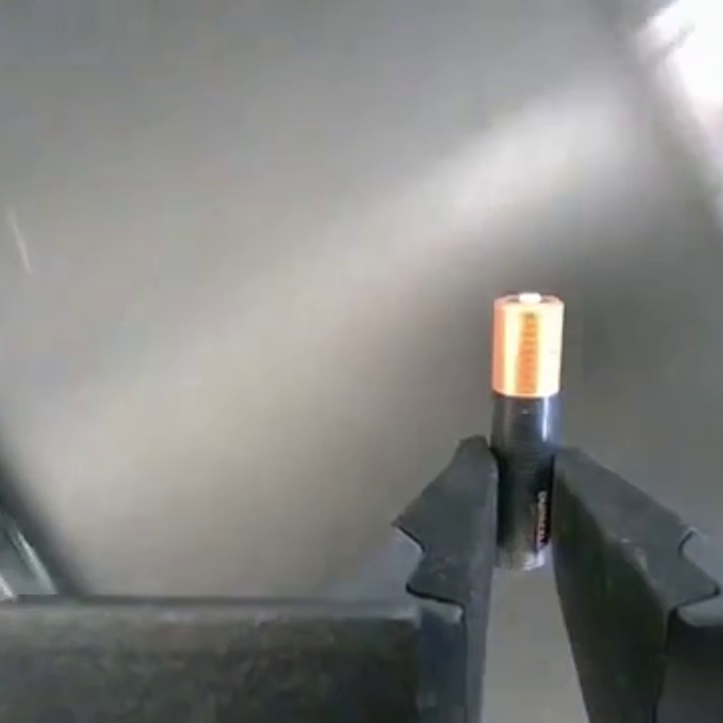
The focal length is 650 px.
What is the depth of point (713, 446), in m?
0.225
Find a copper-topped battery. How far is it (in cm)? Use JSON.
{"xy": [525, 410], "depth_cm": 9.5}
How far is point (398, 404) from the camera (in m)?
0.236
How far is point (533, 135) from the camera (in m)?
0.213
